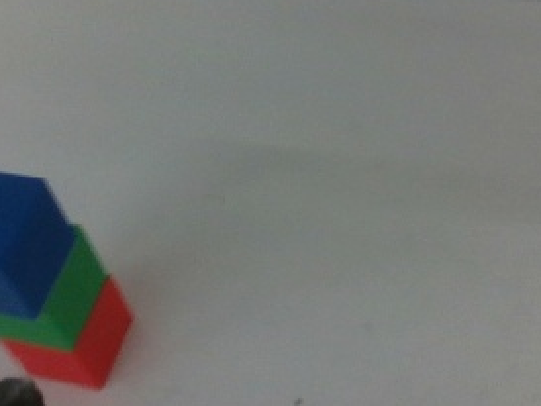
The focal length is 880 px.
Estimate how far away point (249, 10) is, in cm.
70.2
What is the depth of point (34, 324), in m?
0.449
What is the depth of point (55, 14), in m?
0.725
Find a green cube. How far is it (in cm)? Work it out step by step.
Location: (49, 330)
Endpoints: (13, 338), (100, 265)
Size in pixels = √((100 - 13)² + (338 - 265)²) = 114 px
True size ≈ 5.9 cm
Depth = focal length · true size / size in pixels = 880 · 5.9 / 114 = 45.5 cm
